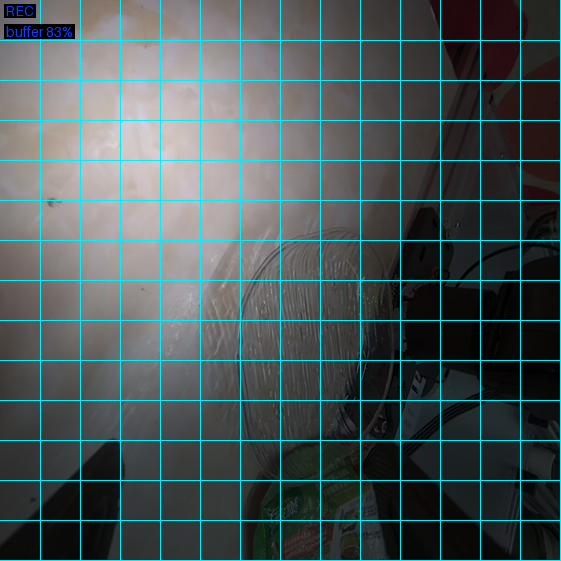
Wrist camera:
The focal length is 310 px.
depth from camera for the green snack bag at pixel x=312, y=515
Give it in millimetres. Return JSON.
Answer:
{"answer_mm": 209}
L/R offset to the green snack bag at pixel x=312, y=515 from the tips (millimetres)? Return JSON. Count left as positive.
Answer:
{"left_mm": -43}
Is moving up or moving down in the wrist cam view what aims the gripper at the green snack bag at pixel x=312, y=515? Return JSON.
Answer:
{"answer": "down"}
